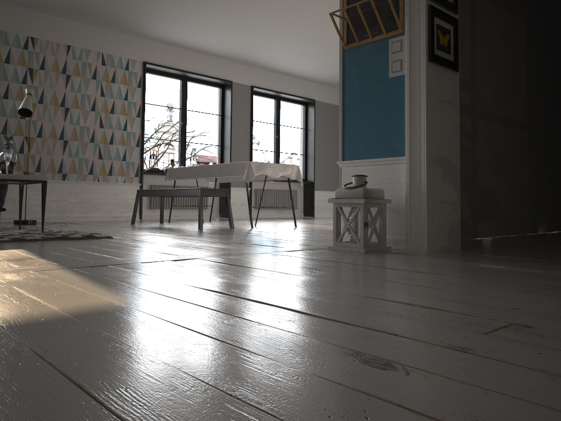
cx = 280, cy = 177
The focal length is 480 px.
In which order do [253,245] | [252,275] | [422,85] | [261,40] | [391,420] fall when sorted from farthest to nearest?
[261,40]
[253,245]
[422,85]
[252,275]
[391,420]

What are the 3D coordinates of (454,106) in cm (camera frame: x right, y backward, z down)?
(115, -321, -47)

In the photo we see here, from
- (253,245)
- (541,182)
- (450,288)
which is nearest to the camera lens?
(450,288)

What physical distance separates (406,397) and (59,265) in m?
1.85

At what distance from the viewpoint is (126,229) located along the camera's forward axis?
200 inches

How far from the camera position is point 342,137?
11.4ft

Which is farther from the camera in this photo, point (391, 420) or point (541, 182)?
point (541, 182)

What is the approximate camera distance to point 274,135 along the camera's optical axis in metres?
10.3

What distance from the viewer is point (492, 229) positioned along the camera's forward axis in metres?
4.53

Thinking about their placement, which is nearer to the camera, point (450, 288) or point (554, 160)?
point (450, 288)

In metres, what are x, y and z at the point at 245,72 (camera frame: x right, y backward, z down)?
(-0.69, -9.52, -2.07)

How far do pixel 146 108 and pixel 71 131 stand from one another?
35921mm

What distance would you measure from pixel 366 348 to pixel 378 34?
2.71 m

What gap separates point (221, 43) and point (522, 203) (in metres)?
5.39

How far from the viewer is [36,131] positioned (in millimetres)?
6898

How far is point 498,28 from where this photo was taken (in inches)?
188

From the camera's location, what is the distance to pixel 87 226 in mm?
5642

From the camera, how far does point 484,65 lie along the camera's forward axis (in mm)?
4526

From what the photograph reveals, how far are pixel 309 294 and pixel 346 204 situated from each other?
59.5 inches

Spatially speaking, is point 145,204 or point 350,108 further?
point 145,204

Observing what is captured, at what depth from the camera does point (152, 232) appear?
15.5ft

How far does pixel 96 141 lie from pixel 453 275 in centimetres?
660

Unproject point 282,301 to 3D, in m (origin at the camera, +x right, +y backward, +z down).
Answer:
(0.01, -1.41, 0.36)
